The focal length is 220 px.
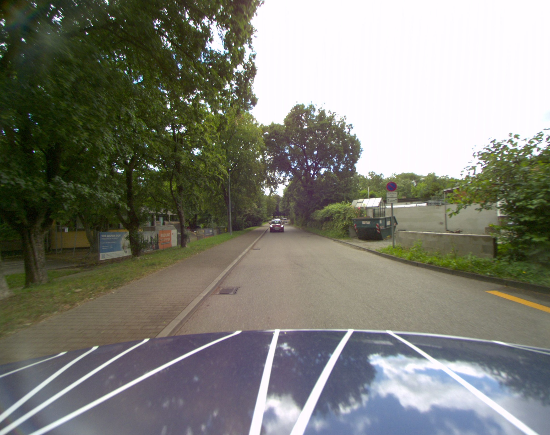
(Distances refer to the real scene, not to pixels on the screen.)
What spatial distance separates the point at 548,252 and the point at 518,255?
52cm

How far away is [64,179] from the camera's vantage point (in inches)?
240

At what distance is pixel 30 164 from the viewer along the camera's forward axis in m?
5.52

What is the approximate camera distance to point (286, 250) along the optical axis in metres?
12.1

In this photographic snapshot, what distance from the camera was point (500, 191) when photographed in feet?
17.5

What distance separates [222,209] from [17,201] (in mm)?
24950

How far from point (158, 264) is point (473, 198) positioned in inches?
375

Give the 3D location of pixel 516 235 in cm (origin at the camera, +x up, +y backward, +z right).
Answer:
(-41, -485, 550)

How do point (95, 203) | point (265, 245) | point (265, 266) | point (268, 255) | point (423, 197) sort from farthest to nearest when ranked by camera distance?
point (423, 197) → point (265, 245) → point (268, 255) → point (265, 266) → point (95, 203)

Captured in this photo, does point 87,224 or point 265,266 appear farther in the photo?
point 87,224

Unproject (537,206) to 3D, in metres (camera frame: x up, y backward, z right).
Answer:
(0.24, -4.66, 5.74)

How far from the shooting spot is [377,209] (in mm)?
20903

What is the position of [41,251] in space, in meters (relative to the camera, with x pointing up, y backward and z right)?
(-0.88, -5.77, -6.08)

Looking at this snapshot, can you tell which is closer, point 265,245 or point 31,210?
point 31,210

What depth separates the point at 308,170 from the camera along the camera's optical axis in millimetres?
34725

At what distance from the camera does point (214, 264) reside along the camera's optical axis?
793 cm

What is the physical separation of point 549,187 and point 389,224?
9.94 meters

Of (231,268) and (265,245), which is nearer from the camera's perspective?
(231,268)

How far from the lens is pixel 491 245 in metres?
5.65

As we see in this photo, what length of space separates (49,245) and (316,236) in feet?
69.6

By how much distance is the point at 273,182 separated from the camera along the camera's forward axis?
101 feet

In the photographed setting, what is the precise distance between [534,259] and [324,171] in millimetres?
40678

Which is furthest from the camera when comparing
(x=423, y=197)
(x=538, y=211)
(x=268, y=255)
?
(x=423, y=197)
